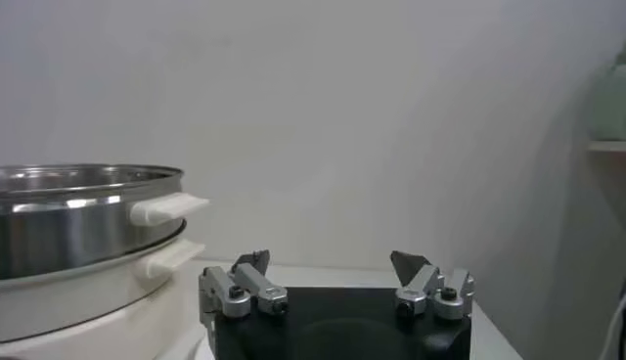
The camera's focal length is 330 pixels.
1. Say the depth of pixel (217, 258).
About 70 cm
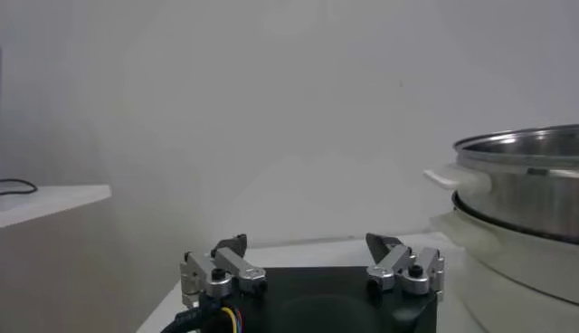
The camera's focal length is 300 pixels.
2. Say the depth of pixel (368, 21).
About 59 cm
